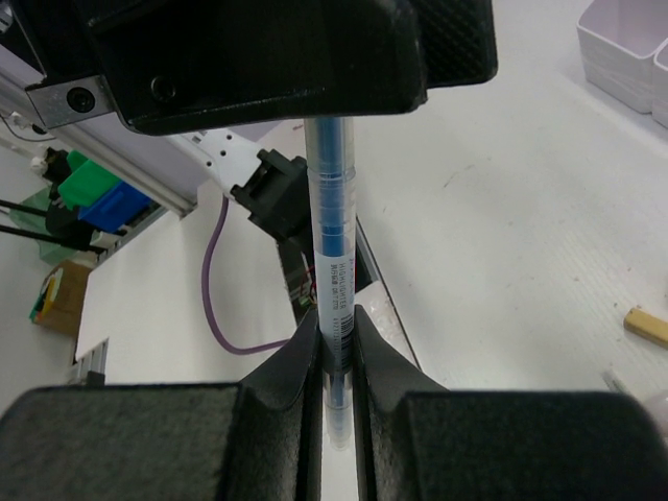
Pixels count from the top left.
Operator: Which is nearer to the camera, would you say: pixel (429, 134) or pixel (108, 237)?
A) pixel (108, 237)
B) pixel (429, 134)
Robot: B) pixel (429, 134)
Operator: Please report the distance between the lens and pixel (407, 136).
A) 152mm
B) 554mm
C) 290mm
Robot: B) 554mm
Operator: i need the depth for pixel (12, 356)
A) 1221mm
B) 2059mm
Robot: B) 2059mm
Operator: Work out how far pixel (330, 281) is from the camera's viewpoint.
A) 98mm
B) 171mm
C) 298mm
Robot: A) 98mm
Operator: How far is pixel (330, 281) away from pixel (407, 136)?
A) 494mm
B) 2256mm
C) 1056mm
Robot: A) 494mm
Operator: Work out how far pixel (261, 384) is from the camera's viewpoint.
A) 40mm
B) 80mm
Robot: B) 80mm
